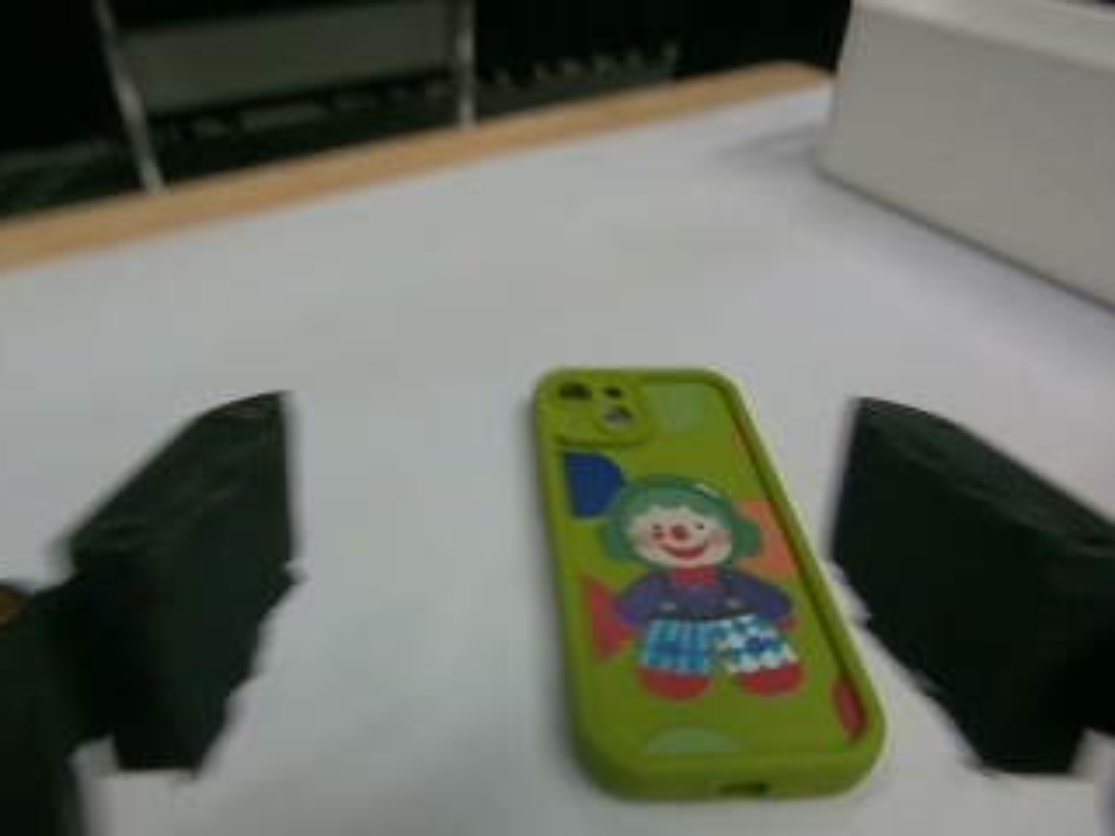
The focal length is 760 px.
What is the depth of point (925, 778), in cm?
18.3
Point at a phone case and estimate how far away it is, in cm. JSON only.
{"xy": [719, 684], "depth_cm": 18.8}
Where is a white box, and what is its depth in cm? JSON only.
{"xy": [1029, 120], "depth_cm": 34.0}
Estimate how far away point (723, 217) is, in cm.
40.6
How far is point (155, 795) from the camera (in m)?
0.175
